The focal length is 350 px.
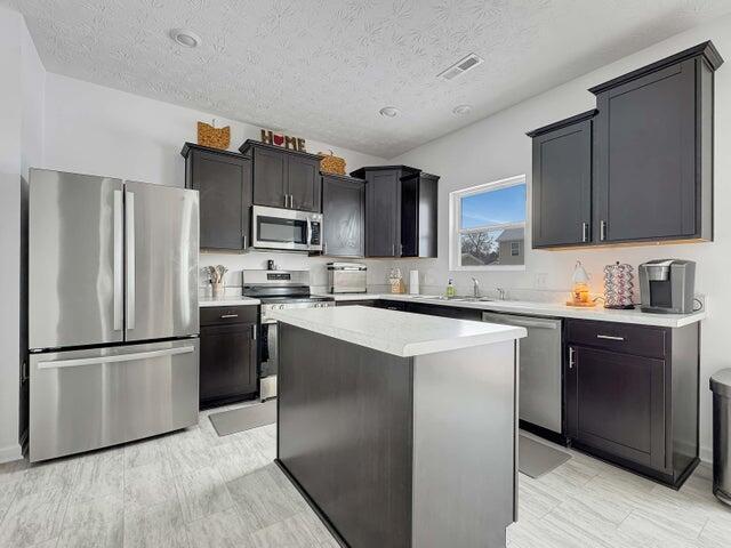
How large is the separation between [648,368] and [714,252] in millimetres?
904

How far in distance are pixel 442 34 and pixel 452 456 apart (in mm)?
2571

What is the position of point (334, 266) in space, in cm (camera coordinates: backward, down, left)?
(-439, -9, 39)

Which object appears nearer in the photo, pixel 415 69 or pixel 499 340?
pixel 499 340

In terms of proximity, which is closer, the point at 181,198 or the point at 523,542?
the point at 523,542

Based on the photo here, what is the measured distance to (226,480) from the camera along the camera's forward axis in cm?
206

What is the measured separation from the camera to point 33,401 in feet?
7.22

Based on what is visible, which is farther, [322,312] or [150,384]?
[150,384]

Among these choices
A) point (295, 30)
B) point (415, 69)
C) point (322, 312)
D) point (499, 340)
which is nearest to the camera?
point (499, 340)

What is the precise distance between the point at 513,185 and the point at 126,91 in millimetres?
3801

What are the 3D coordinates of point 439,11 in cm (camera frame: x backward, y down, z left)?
(-222, -164, -46)

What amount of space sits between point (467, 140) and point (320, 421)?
3407 mm

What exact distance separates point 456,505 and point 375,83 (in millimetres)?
3070

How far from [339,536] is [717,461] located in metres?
2.04

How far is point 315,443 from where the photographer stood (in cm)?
183

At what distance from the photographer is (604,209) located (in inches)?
98.7

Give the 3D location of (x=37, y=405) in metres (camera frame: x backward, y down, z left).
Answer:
(-2.21, 0.82, 2.05)

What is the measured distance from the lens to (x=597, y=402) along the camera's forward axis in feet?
7.52

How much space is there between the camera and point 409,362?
1.22 m

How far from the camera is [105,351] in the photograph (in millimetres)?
2389

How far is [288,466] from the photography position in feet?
6.97

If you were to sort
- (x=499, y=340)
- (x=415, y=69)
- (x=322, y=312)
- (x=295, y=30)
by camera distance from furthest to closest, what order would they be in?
(x=415, y=69) → (x=295, y=30) → (x=322, y=312) → (x=499, y=340)

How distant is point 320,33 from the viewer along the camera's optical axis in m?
2.44
